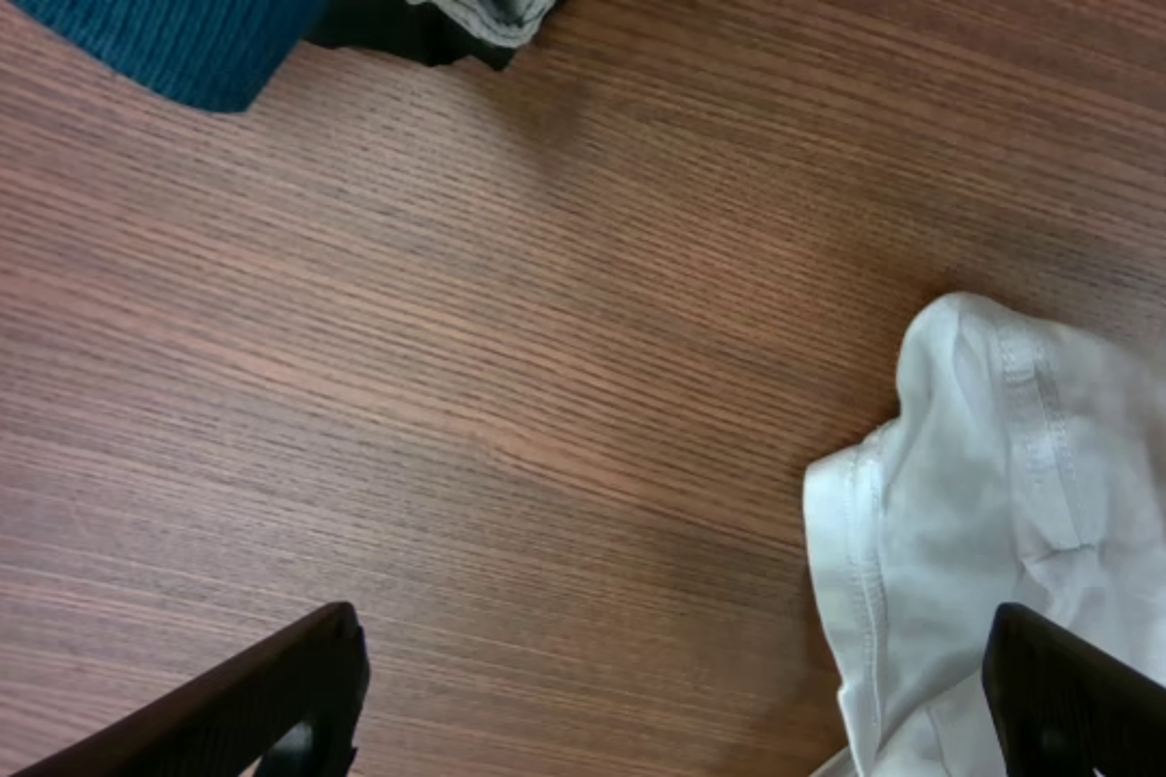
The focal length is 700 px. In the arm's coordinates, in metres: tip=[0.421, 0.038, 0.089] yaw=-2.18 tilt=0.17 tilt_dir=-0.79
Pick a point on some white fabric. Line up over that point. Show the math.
White fabric: at (1028, 462)
Spot straight below the gripper: (667, 408)
Offset right in the image ≈ 0.087 m
Offset up in the image ≈ -0.005 m
Image right, in the arm's axes = (cos(yaw), sin(yaw)) = (cos(-2.18), sin(-2.18)) = (-0.572, -0.820)
Image up, in the arm's axes = (-sin(yaw), cos(yaw)) = (0.820, -0.572)
Move = offset right × image right + offset up × image up = 0.087 × (-0.572, -0.820) + (-0.005) × (0.820, -0.572) = (-0.054, -0.068) m
Goal = tip + move = (0.421, 0.038) + (-0.054, -0.068) = (0.367, -0.030) m
Distance to move = √((-0.054)² + (-0.068)²) = 0.087 m
Lined up before moving (within 0.02 m)? 0.087 ≥ 0.02, so no
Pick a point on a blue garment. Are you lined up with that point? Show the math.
Blue garment: at (201, 50)
Spot straight below the gripper: (667, 408)
Offset right in the image ≈ -0.056 m
Offset up in the image ≈ 0.073 m
Image right, in the arm's axes = (cos(yaw), sin(yaw)) = (cos(-2.18), sin(-2.18)) = (-0.572, -0.820)
Image up, in the arm's axes = (-sin(yaw), cos(yaw)) = (0.820, -0.572)
Move = offset right × image right + offset up × image up = -0.056 × (-0.572, -0.820) + 0.073 × (0.820, -0.572) = (0.092, 0.004) m
Goal = tip + move = (0.421, 0.038) + (0.092, 0.004) = (0.513, 0.042) m
Distance to move = √(0.092² + 0.004²) = 0.092 m
Lined up (within 0.02 m)? 0.092 ≥ 0.02, so no
